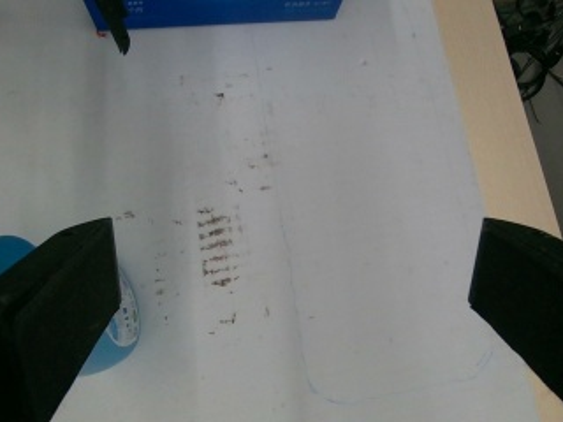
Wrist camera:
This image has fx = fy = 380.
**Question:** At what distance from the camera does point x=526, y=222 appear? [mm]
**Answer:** Around 403 millimetres.

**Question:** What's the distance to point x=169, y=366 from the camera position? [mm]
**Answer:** 314 millimetres, roughly.

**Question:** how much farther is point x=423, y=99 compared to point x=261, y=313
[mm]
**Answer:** Approximately 69 millimetres.

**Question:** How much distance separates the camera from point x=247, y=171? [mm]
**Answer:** About 359 millimetres from the camera.

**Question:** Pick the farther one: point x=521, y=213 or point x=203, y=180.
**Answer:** Looks like point x=521, y=213.

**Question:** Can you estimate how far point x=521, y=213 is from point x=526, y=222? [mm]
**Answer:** The distance is about 10 millimetres.

